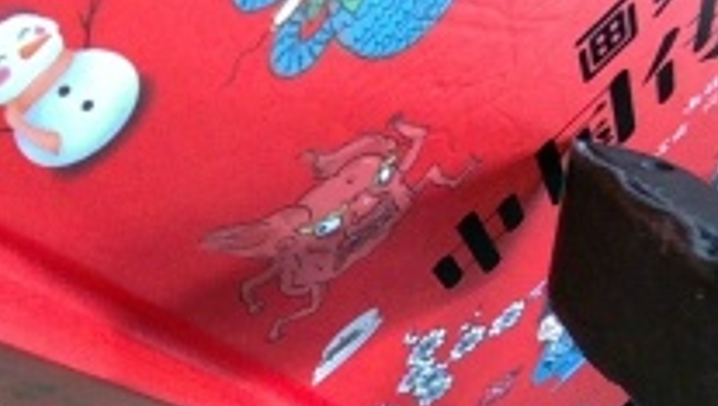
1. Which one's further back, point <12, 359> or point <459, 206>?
Point <459, 206> is more distant.
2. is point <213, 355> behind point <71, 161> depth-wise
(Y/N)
Y
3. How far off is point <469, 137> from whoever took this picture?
I'd say 92 millimetres.
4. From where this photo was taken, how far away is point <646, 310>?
It's roughly 88 millimetres from the lens.
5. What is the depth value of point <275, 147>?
Around 75 millimetres.
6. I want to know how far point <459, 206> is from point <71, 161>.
Best guess: 53 millimetres.
